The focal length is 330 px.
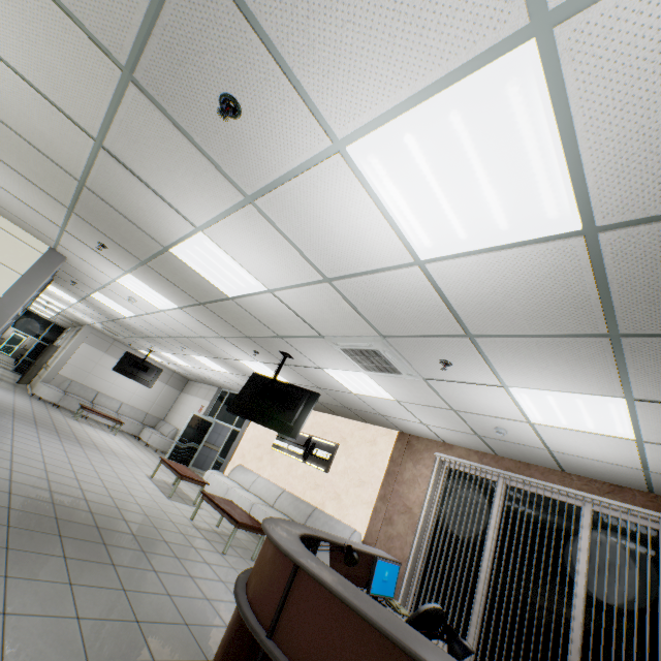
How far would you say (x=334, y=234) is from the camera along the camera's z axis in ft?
8.41

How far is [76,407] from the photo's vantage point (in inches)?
514

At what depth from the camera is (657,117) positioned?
124 cm

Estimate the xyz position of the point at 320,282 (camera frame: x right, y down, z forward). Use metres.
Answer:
(-0.10, -0.48, 3.29)

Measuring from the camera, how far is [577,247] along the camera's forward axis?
1823mm

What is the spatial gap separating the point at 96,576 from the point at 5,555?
79 cm

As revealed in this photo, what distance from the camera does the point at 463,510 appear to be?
6.03 meters

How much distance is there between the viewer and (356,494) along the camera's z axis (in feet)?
24.1

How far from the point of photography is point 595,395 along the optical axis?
3037mm

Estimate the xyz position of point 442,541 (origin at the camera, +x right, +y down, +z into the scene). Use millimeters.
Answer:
(2020, 3807, 5957)

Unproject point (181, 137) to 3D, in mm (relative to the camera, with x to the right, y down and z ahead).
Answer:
(-1051, -1357, 2328)

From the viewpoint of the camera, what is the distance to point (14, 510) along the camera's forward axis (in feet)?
12.4

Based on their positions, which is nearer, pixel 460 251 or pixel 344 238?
pixel 460 251

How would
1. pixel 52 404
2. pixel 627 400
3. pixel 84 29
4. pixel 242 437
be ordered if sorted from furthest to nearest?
pixel 52 404, pixel 242 437, pixel 627 400, pixel 84 29

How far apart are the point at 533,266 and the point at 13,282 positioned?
25.3ft

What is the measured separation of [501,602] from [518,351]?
4.57 m

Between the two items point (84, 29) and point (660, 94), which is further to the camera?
point (84, 29)

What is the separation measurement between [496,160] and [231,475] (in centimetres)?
1051

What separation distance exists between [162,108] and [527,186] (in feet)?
7.50

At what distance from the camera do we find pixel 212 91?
1908 millimetres

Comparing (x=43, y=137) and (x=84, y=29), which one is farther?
(x=43, y=137)

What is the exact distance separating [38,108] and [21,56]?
50 centimetres

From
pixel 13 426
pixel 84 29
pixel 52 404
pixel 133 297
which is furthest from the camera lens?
pixel 52 404
